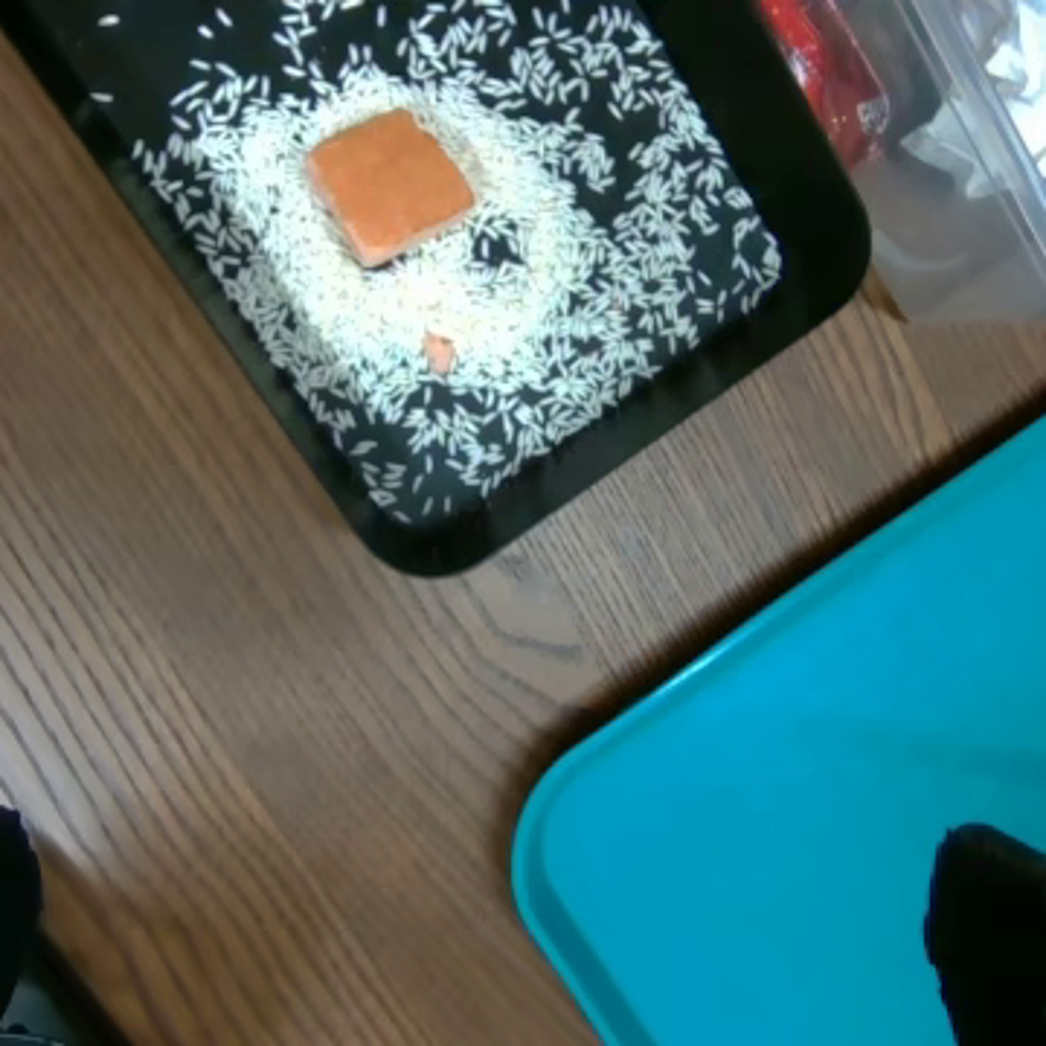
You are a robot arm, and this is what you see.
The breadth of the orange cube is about 3.8 centimeters.
